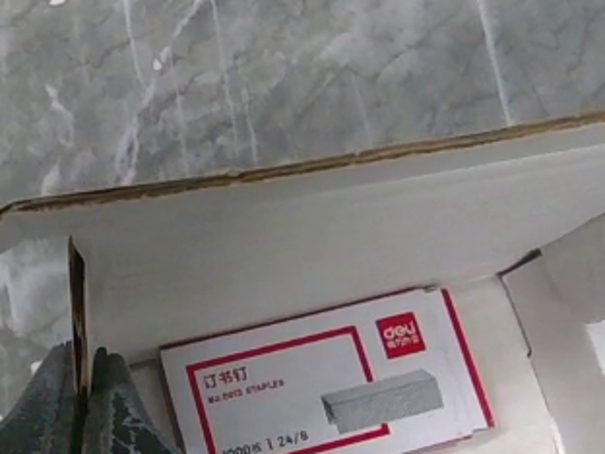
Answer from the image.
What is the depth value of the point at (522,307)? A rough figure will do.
23 cm.
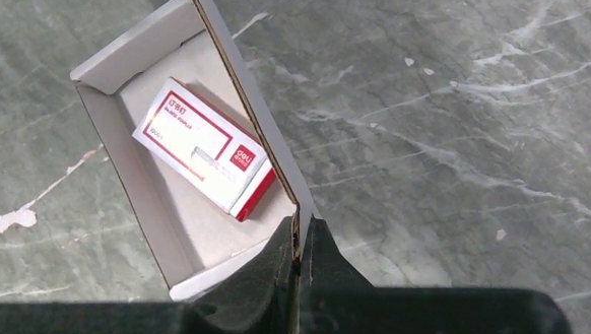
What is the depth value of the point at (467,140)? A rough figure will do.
20 cm.
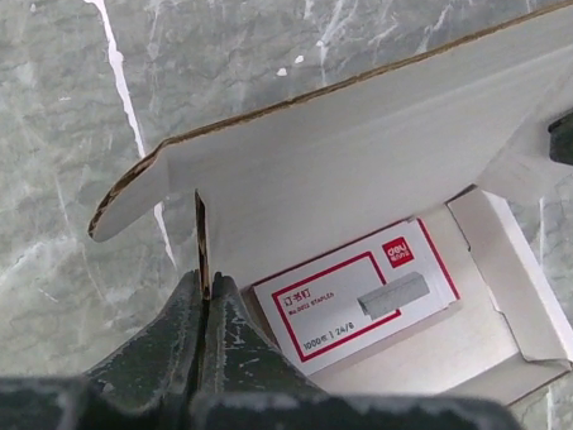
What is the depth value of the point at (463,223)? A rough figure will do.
24 cm.
